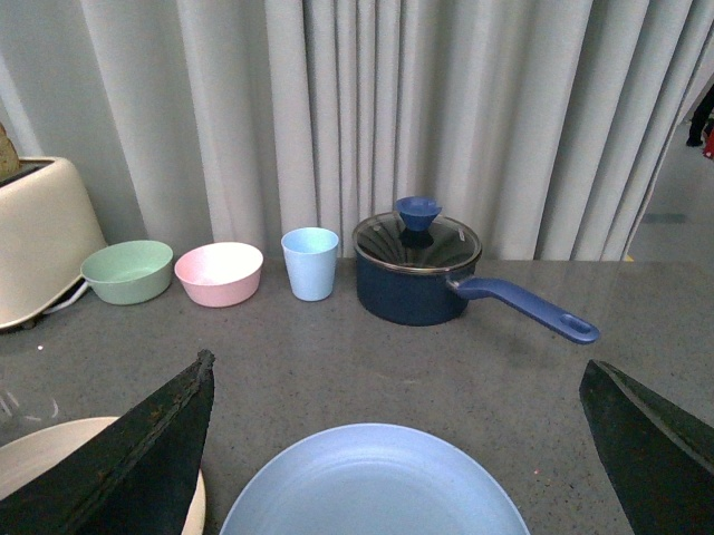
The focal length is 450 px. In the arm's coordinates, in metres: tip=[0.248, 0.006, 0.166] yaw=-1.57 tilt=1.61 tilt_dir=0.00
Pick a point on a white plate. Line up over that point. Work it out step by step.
White plate: pixel (34, 454)
Spot straight below the gripper: below the picture
Error right in the picture ~ -0.288 m
Error up in the picture ~ 0.180 m
Picture right, in the arm's axes = (cos(yaw), sin(yaw)) = (cos(-1.57), sin(-1.57)) = (0.001, -1.000)
Picture up, in the arm's axes = (-sin(yaw), cos(yaw)) = (1.000, 0.001)
Move = error right * picture right + error up * picture up = -0.288 * (0.001, -1.000) + 0.180 * (1.000, 0.001) = (0.180, 0.288) m
New position = tip + move = (0.248, 0.006) + (0.180, 0.288) = (0.428, 0.294) m
Length of the move = sqrt(0.180**2 + 0.288**2) = 0.340 m
Lined up to begin with (within 0.02 m)? 0.340 >= 0.02, so no
